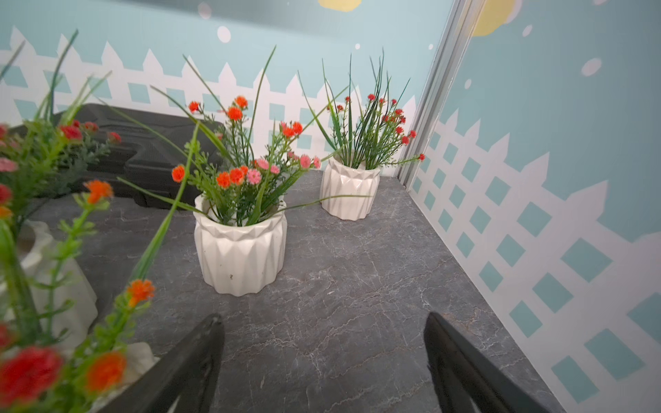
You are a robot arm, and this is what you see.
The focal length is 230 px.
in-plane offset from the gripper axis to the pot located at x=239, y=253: left: 0.079 m, down: 0.044 m
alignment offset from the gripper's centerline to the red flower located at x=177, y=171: left: 0.101 m, up: 0.035 m
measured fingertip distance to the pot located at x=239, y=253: 0.137 m
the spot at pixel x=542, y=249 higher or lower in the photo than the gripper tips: higher
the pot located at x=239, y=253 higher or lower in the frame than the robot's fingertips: higher
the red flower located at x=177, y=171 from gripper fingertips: 0.137 m
